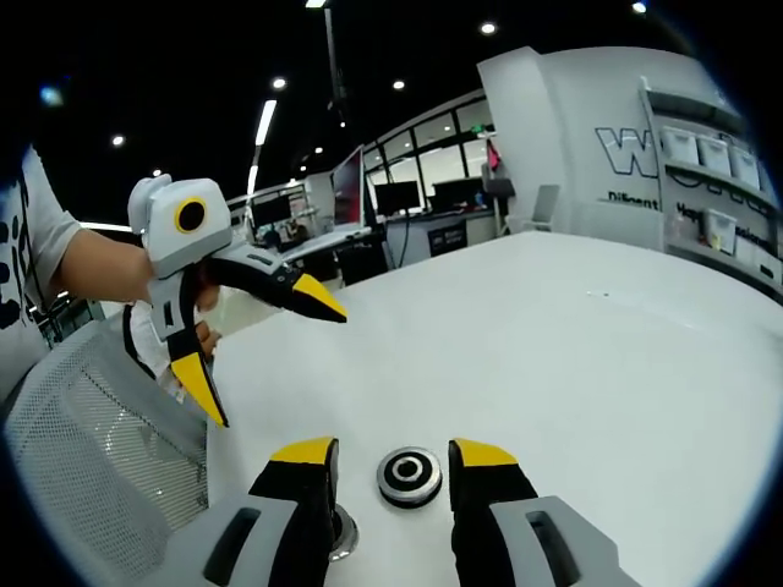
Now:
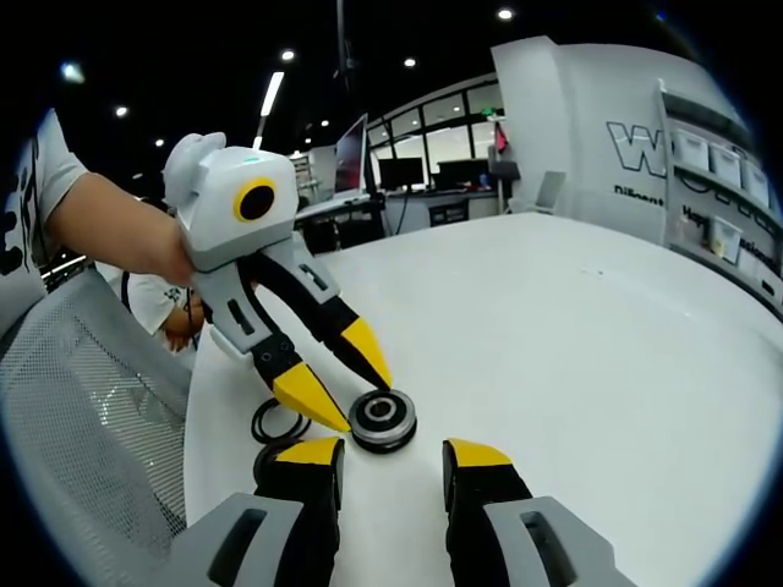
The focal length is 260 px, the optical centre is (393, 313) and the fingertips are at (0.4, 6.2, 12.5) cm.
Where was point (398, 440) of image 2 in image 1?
[425, 497]
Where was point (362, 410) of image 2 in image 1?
[390, 469]
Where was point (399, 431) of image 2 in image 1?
[426, 489]
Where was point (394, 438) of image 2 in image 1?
[421, 496]
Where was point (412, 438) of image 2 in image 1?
[438, 491]
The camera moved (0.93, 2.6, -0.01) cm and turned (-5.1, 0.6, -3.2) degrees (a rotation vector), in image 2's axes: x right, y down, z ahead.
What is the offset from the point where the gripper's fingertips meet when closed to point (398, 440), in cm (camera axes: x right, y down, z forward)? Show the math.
Match in image 1: (425, 497)
Lens distortion: too large to triangulate
Estimated depth ≈ 13.9 cm
Right of the camera ≈ 0.3 cm
Down from the camera ≈ 7.4 cm
From the fingertips = (right, down, depth) - fingertips = (0.3, 7.4, 13.9) - (0.4, 6.2, 12.5) = (-0.1, 1.2, 1.4) cm
Would closing now pinch that exact spot? maybe
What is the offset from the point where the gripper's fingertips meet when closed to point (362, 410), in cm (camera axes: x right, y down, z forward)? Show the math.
Match in image 1: (390, 469)
Lens distortion: too large to triangulate
Estimated depth ≈ 15.3 cm
Right of the camera ≈ -1.9 cm
Down from the camera ≈ 6.0 cm
From the fingertips = (right, down, depth) - fingertips = (-1.9, 6.0, 15.3) - (0.4, 6.2, 12.5) = (-2.3, -0.2, 2.8) cm
Would closing now pinch that exact spot? no
